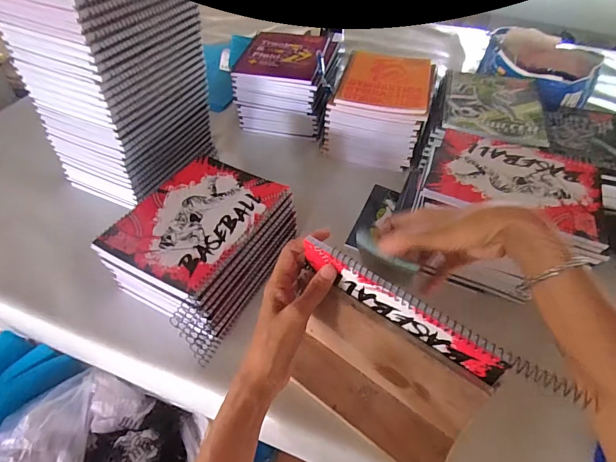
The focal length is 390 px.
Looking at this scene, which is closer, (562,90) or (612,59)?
(562,90)

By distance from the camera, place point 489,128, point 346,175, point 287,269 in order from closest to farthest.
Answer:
1. point 287,269
2. point 489,128
3. point 346,175

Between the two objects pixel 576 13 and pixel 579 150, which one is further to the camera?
pixel 576 13

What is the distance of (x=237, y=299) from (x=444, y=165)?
30.3 centimetres

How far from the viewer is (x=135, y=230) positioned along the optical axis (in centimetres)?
45.1

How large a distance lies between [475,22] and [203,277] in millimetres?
2088

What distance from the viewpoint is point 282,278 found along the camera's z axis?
0.37m

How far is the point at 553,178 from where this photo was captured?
1.561 ft

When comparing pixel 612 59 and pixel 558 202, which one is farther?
pixel 612 59

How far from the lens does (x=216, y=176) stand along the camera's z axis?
521mm

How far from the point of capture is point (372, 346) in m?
0.38

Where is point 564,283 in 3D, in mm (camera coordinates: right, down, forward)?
(195, 40, 296)

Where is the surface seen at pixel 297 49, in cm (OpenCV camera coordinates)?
(-1.9, -34.0, 73.0)

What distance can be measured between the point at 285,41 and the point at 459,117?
372 mm

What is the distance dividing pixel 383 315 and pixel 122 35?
1.381ft

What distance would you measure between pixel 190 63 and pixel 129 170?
17.9 centimetres

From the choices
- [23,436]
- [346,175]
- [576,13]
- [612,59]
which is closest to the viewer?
[23,436]

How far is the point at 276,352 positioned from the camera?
32.7 cm

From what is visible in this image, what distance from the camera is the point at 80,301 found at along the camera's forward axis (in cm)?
49.3

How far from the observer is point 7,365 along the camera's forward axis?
49.0cm

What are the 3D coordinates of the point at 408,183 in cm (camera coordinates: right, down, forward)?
(14.8, -7.0, 57.5)

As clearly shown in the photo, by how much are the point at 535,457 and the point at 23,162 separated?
0.84 metres

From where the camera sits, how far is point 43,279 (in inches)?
20.23
